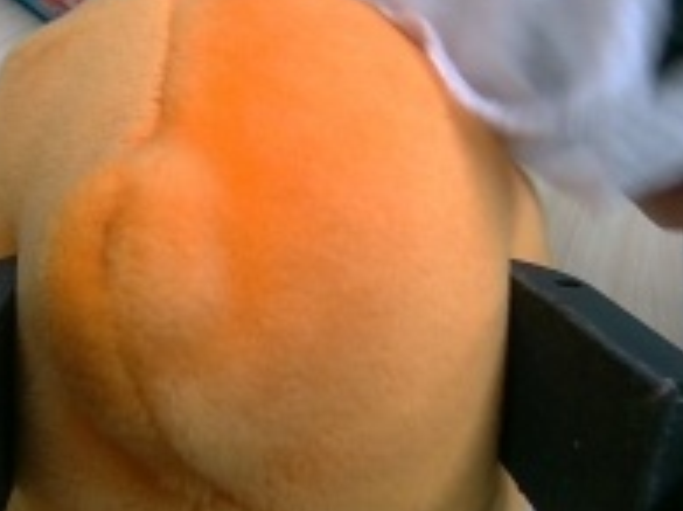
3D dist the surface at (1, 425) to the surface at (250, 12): 2.1 in
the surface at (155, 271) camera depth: 2.8 in
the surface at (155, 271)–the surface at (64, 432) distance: 0.8 in
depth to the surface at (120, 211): 2.8 in
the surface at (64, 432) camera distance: 3.0 in
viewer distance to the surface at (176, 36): 3.2 in
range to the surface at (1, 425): 3.0 in
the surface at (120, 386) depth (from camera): 2.9 in
